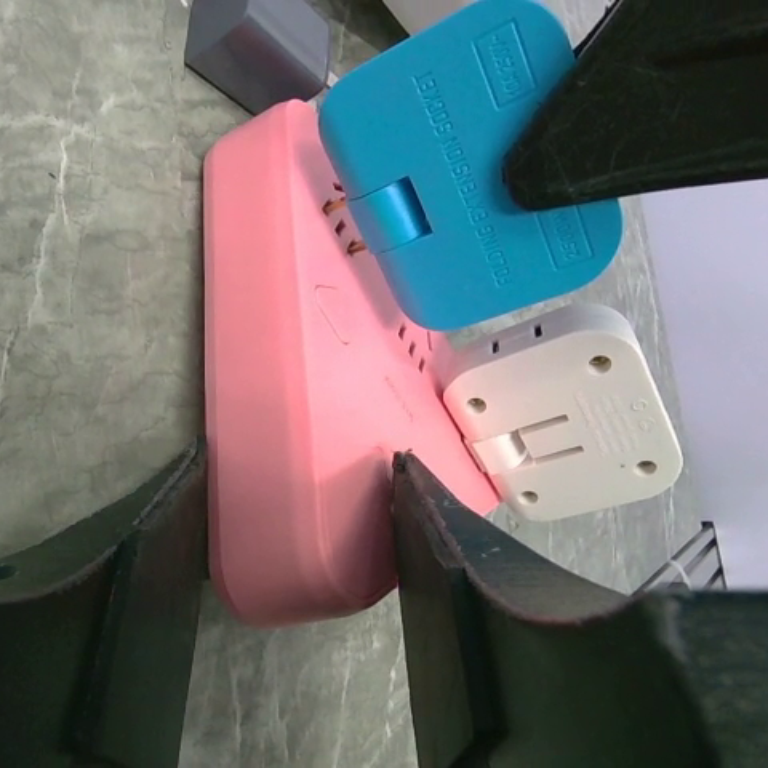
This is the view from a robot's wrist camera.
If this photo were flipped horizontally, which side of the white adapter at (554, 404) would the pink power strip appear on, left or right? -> Right
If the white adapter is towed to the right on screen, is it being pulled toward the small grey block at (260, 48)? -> No
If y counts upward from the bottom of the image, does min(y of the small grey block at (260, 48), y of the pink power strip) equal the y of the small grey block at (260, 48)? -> No
